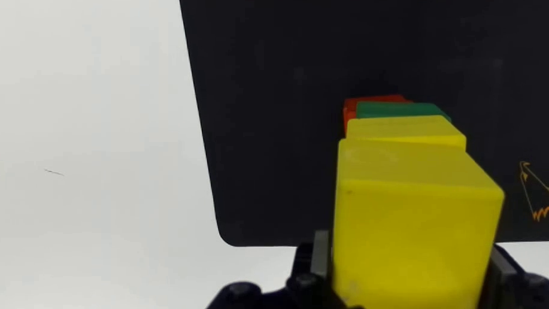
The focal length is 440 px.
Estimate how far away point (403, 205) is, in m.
0.138
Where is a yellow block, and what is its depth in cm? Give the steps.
Position in the image: (418, 199)
Endpoints: (334, 224), (494, 235)
Apparent span = √((494 - 334)² + (235 - 224)²) = 160 px
Actual span ≈ 5.1 cm
Distance = focal length × actual span / apparent span = 440 × 5.1 / 160 = 14.0 cm
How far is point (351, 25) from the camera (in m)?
0.364
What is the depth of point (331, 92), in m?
0.387
